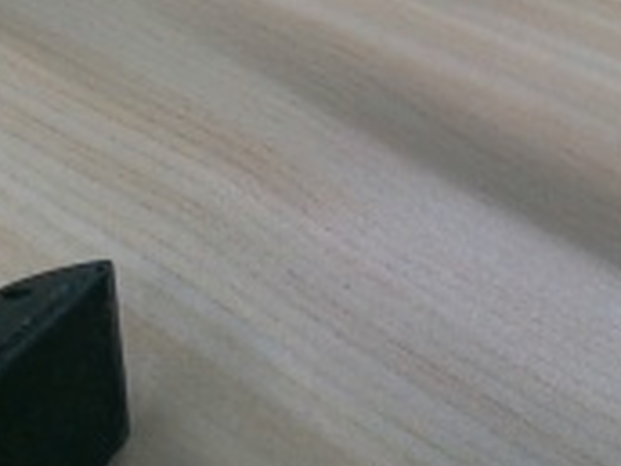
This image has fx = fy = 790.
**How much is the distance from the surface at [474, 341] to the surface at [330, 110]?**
roughly 0.042 m

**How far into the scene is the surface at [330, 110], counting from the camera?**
roughly 0.121 m

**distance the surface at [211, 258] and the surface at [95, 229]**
roughly 0.018 m

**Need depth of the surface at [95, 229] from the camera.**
roughly 0.117 m

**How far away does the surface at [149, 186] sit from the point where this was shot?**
roughly 0.119 m

